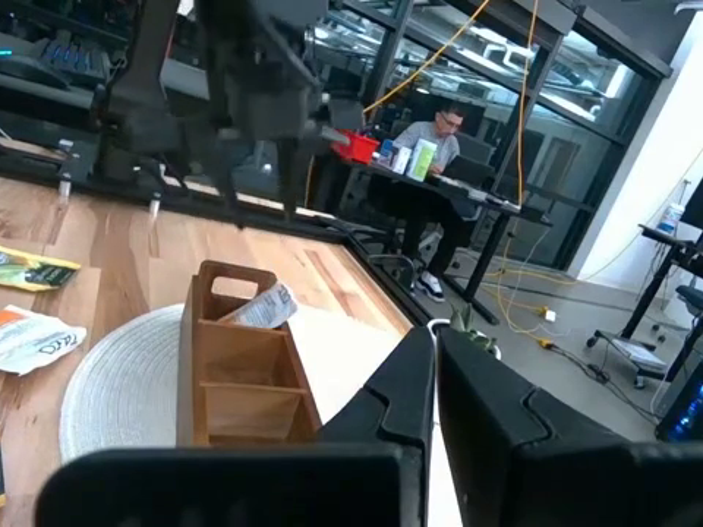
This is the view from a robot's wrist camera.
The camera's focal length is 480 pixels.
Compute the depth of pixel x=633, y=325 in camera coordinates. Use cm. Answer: 331.6 centimeters
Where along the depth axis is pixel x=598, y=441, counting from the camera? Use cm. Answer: 5.4 centimeters
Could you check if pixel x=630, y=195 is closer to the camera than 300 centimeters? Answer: no
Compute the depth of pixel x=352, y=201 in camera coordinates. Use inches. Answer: 132.8 inches
